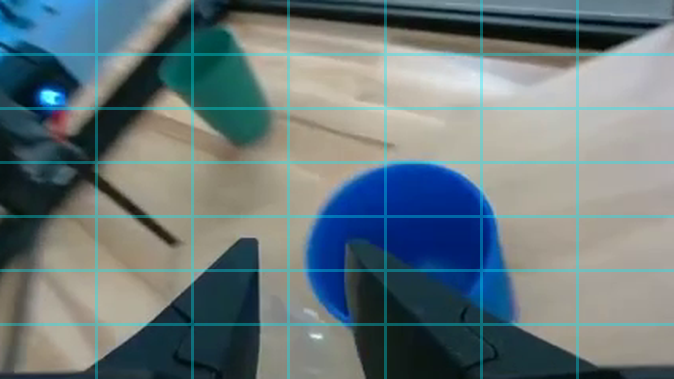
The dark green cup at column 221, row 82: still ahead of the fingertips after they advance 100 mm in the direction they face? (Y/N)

Y

